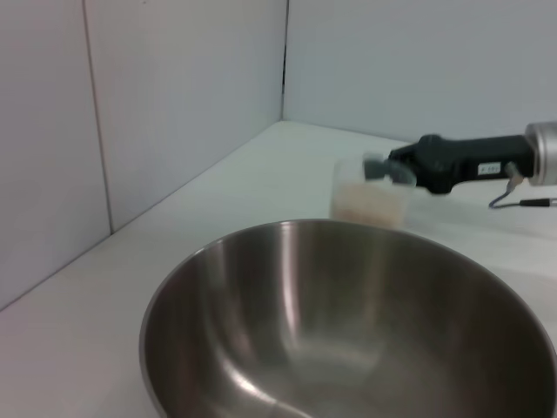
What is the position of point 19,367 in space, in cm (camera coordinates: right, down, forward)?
(-17.8, 11.0, 37.6)

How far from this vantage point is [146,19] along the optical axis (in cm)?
49.5

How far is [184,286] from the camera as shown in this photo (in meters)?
0.34

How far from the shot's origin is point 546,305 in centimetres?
45.9

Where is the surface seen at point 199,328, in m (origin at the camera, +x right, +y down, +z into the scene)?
(-0.048, 0.078, 0.352)

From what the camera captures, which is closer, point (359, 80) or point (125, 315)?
point (125, 315)

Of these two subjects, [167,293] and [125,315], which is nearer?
[167,293]

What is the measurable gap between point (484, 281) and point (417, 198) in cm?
28.5

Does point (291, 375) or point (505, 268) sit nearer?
point (291, 375)

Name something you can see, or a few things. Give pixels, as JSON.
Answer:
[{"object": "grain cup", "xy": [372, 192]}]

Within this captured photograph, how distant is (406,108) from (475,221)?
0.779 feet

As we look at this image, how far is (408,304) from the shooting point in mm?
388

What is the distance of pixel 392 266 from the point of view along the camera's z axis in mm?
392

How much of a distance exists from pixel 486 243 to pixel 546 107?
0.25 meters

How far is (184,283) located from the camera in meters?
0.34

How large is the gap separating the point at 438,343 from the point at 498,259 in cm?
18.3

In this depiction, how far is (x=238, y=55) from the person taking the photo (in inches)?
26.24

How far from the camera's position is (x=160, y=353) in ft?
0.98
